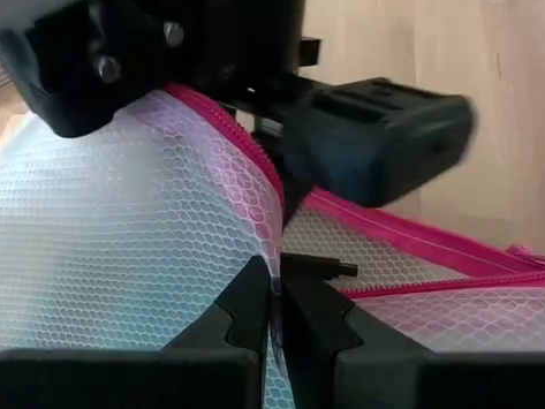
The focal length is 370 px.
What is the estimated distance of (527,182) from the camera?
0.703ft

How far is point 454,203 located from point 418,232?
0.029 meters

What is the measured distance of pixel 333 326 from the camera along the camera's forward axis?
0.066 meters

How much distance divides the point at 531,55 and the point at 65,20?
0.897 feet

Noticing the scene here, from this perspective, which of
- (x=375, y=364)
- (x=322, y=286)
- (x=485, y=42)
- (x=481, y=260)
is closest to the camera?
(x=375, y=364)

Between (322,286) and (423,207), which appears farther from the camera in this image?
(423,207)

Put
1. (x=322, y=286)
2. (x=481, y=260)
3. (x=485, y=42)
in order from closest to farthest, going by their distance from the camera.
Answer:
(x=322, y=286) < (x=481, y=260) < (x=485, y=42)

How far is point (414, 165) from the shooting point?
9.9cm

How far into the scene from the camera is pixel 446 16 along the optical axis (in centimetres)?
27.4

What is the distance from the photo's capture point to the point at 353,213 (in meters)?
0.214

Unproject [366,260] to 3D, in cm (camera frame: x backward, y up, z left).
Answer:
(-20.2, -3.0, -5.0)

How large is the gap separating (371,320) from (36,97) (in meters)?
0.101

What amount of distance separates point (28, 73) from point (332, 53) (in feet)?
0.727

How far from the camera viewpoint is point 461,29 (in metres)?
0.267

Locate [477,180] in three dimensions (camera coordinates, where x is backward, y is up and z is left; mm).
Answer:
(-218, 13, -114)

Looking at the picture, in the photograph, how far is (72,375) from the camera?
1.28 inches

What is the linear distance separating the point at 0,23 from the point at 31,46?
0.037 ft

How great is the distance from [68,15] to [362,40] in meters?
0.229

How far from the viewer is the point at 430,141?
0.099 m

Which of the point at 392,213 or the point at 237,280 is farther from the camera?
the point at 392,213

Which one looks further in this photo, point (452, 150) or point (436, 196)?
point (436, 196)

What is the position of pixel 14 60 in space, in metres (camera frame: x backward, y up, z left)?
(-0.091, 0.037, 0.067)

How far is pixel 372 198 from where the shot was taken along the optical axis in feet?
0.314
